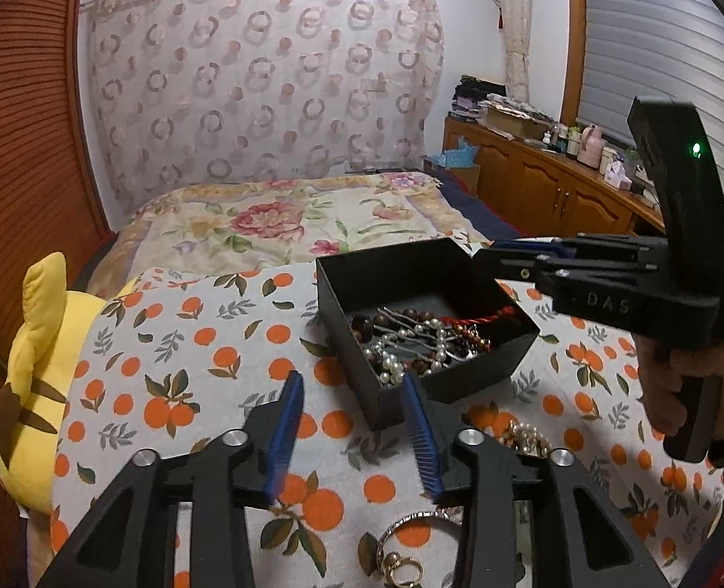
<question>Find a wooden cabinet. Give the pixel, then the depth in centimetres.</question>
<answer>(547, 184), 134.6 centimetres</answer>
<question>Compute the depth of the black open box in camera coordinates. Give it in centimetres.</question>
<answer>19.8 centimetres</answer>
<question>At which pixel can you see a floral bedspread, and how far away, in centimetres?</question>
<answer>(278, 220), 103.7 centimetres</answer>
